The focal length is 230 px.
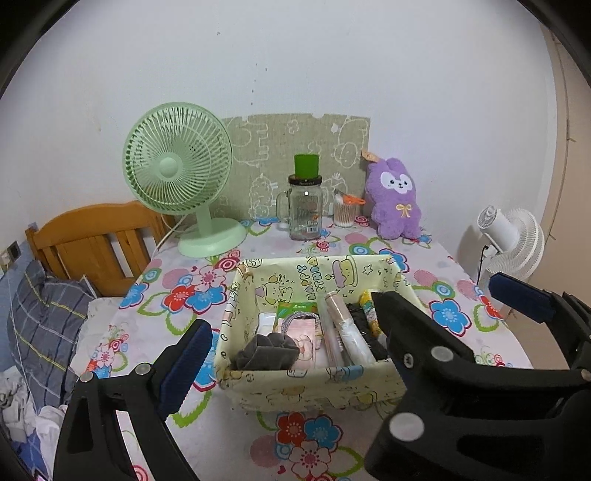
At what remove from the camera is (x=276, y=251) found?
0.48 meters

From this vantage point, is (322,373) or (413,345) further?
(322,373)

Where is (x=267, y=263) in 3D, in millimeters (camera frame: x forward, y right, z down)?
(271, -36, 5)

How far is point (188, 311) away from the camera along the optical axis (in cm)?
32.9

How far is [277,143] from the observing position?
0.52 meters

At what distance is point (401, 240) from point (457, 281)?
177 millimetres

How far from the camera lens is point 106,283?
26.30 inches

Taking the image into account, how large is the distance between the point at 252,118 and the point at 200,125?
226 mm

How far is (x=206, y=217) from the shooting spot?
1.589ft

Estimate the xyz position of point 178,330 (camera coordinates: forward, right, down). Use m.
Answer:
(0.296, -0.179, 0.108)

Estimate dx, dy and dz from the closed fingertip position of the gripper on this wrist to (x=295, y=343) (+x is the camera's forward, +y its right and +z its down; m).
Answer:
(0.088, -0.002, 0.050)

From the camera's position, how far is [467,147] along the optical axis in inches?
20.51

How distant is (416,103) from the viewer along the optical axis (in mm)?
458

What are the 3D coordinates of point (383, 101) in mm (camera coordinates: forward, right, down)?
(461, 223, -412)

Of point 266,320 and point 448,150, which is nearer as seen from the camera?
point 266,320

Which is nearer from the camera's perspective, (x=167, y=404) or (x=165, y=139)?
(x=167, y=404)

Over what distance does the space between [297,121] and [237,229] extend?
0.31m

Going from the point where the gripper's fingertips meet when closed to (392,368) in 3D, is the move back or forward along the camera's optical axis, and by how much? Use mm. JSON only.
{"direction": "forward", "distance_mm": 24}

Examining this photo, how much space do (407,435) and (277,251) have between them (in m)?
0.45

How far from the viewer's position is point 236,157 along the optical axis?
1.736 feet

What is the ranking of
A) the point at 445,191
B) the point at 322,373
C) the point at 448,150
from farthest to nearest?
the point at 445,191
the point at 448,150
the point at 322,373

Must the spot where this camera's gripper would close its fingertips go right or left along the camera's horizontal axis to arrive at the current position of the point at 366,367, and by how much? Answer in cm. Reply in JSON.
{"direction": "right", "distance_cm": 5.2}

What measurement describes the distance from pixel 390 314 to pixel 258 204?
568 millimetres

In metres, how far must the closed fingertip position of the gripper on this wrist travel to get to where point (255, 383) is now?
0.07

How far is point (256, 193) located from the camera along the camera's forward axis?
1.931 ft

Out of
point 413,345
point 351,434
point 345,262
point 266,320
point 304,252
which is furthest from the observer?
point 304,252

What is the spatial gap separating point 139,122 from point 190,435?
0.46m
